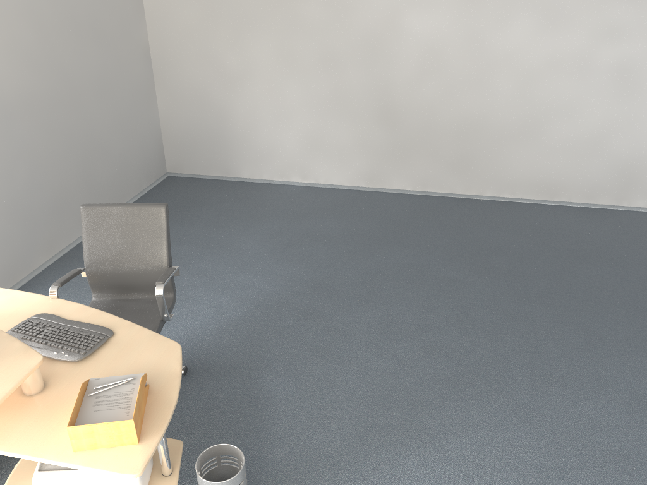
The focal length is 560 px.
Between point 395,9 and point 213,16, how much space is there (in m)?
1.84

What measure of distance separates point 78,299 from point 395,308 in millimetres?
2382

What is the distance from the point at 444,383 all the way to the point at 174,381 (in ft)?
5.67

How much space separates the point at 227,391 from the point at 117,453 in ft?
4.46

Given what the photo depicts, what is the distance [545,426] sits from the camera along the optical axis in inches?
120

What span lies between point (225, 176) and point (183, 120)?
771 millimetres

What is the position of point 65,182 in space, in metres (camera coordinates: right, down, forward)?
(-2.23, -0.52, 4.83)

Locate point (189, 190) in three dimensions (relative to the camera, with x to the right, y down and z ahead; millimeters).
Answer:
(-1481, -575, 6182)

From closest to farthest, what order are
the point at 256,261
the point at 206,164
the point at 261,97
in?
1. the point at 256,261
2. the point at 261,97
3. the point at 206,164

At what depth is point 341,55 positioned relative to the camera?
559cm

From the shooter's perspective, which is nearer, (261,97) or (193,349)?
(193,349)

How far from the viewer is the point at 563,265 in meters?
4.64

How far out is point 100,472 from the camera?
1.92 m

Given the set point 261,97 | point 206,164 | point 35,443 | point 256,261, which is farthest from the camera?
point 206,164

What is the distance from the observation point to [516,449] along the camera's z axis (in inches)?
115

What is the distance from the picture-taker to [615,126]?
17.5ft

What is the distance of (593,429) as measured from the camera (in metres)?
3.03

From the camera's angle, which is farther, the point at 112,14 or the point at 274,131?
the point at 274,131

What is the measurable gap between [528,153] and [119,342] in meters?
4.50

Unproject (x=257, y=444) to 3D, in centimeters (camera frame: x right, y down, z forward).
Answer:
(-35, 106, 295)

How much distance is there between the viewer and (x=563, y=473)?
109 inches

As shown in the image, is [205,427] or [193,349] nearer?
[205,427]

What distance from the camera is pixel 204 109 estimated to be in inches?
243
